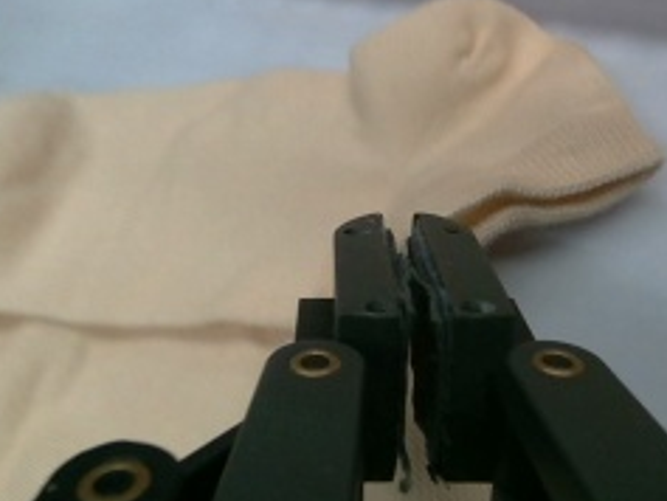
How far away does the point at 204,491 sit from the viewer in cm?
6.3

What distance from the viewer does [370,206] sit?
131 mm

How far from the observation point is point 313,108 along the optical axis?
0.162 meters

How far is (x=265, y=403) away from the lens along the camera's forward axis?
0.215 feet

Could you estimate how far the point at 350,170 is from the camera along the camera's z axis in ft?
0.465

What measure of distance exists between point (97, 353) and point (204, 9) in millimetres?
125

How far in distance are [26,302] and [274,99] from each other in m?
0.081

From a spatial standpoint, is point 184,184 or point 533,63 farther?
point 184,184

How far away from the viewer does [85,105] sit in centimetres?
18.7

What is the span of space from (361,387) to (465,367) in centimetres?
1.6

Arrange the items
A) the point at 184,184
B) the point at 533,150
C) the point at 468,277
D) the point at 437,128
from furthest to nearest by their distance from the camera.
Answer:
the point at 184,184
the point at 437,128
the point at 533,150
the point at 468,277

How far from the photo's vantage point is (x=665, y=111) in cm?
13.6

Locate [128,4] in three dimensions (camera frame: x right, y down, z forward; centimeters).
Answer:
(-7.4, -8.9, 21.9)

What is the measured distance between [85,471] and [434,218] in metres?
0.067

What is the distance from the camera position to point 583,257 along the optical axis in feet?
0.407

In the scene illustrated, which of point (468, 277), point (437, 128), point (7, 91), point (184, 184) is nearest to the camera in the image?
point (468, 277)

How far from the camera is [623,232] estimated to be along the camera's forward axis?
123 millimetres

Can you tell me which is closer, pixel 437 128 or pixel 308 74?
pixel 437 128

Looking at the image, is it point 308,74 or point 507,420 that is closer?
point 507,420

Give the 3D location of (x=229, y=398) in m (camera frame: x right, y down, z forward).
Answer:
(-0.018, 0.026, 0.110)

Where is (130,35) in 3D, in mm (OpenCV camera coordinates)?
(-69, -74, 208)

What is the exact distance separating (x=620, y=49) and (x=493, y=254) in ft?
0.241
